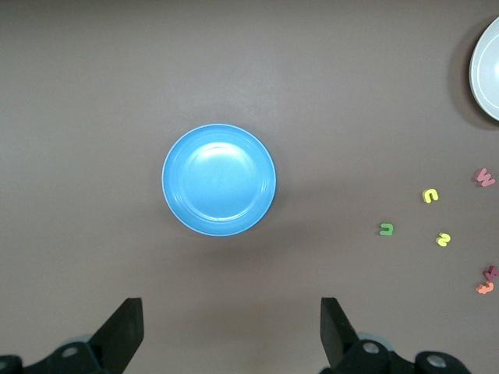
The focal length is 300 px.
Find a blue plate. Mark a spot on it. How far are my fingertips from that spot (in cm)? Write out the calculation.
Where the fingertips would meet: at (232, 304), depth ≈ 16.4 cm
Blue plate: at (218, 178), depth ≈ 54.5 cm
Ahead = object depth − fingertip depth = 54.5 − 16.4 = 38.1 cm
Right of the fingertips ≈ -4.9 cm
Down from the fingertips ≈ -8.3 cm
Total distance = √(ahead² + right² + down²) = √(38.1² + (-4.9)² + (-8.3)²) = 39.3 cm
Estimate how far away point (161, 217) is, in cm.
55.7
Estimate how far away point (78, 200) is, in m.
0.55
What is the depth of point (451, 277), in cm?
59.1
